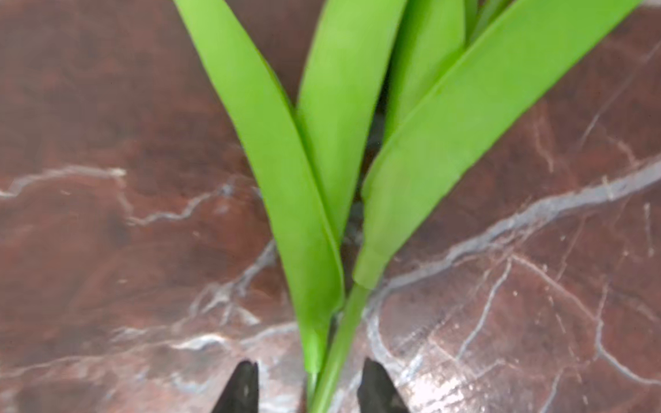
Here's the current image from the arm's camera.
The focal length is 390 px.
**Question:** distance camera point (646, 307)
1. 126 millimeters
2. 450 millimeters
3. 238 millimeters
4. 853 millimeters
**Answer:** 1

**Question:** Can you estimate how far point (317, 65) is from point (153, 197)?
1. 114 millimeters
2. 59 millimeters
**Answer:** 2

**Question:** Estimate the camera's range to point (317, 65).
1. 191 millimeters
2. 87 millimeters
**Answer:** 2

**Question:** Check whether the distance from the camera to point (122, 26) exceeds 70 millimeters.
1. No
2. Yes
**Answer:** 2

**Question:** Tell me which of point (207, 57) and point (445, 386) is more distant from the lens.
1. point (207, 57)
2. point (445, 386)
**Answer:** 2

